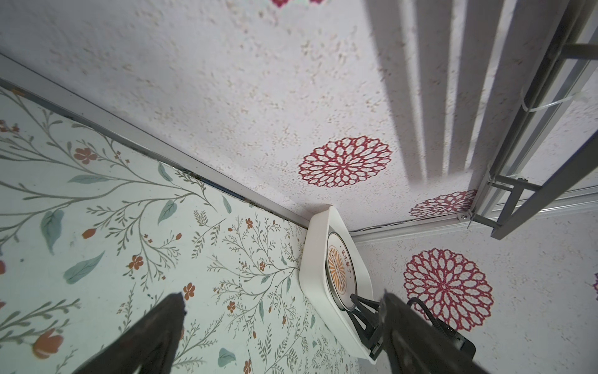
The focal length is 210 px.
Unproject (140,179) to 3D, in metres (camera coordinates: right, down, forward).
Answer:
(-0.162, -0.006, 0.241)

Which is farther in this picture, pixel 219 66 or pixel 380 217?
pixel 380 217

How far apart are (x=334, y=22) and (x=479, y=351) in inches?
31.83

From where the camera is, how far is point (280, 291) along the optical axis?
0.40 metres

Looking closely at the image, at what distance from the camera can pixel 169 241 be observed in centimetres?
25.1

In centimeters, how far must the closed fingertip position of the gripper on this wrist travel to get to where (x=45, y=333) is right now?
19.4

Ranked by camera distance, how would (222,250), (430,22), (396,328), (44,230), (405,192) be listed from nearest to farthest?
(396,328), (44,230), (430,22), (222,250), (405,192)

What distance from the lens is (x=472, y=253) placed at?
61.8cm

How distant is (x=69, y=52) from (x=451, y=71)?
39.1cm

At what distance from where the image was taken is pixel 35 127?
180 millimetres

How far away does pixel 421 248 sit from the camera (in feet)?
2.27

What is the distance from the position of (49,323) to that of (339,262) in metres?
0.55

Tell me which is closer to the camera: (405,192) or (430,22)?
(430,22)

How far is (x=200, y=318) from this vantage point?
0.846 ft

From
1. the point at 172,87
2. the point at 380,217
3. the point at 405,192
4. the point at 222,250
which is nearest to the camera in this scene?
the point at 172,87

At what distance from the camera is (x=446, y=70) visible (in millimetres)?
232

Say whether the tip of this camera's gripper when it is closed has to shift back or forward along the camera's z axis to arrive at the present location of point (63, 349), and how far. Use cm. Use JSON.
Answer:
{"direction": "forward", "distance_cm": 6.7}

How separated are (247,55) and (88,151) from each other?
181 mm

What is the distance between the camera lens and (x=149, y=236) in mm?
233

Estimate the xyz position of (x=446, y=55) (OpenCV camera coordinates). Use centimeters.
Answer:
(17.2, -12.7, 21.6)

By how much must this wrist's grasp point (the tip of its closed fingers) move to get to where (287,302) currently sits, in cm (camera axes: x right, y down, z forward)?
(1.4, 16.5, 31.8)

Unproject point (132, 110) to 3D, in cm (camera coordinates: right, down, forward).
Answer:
(-18.2, -8.7, 25.6)

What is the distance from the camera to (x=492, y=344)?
1.775ft

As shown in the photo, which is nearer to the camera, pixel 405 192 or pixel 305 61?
pixel 305 61

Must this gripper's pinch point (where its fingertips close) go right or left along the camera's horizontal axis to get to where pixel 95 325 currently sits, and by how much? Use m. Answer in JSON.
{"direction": "left", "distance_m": 0.159}

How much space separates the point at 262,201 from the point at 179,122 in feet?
0.73

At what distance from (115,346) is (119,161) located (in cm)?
21.8
